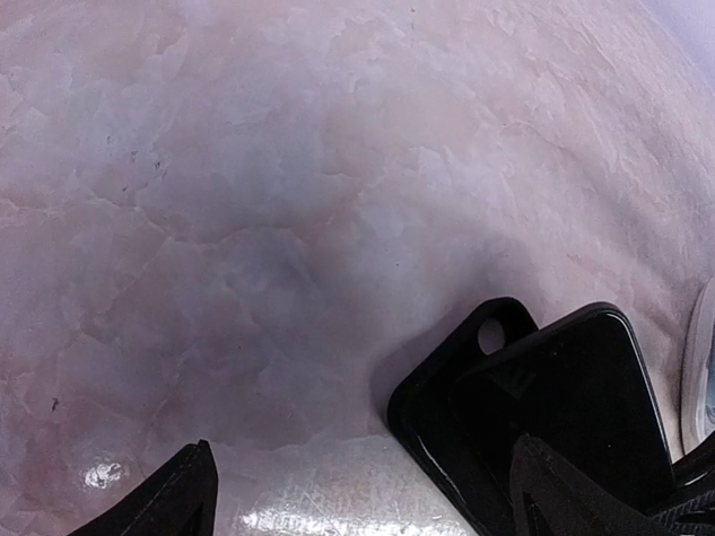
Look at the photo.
Query: please estimate depth for the spot at pixel 320,453
Use inches.
Result: The spot at pixel 320,453 sits about 5.1 inches away.
Query: please estimate depth for the spot at pixel 51,103
Use inches.
Result: The spot at pixel 51,103 sits about 4.4 inches away.
Query: please estimate depth for the spot at pixel 228,318
Use inches.
Result: The spot at pixel 228,318 sits about 5.0 inches away.
Query: please estimate depth for the spot at pixel 338,181
Use inches.
Result: The spot at pixel 338,181 sits about 5.9 inches away.
Query: please estimate depth for the spot at pixel 695,337
Use inches.
Result: The spot at pixel 695,337 sits about 8.7 inches away.
Query: please estimate depth for the spot at pixel 386,186
Use inches.
Result: The spot at pixel 386,186 sits about 6.1 inches away.
Query: depth of the spot at pixel 496,511
Use inches.
Result: Estimated at 5.7 inches.
